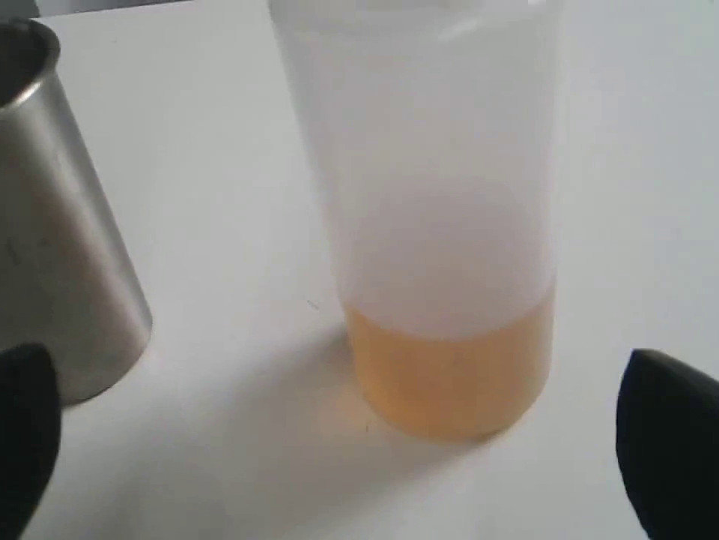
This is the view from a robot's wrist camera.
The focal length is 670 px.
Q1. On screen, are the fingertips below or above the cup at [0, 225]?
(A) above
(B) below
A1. B

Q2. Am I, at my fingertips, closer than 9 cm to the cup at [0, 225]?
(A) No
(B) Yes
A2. A

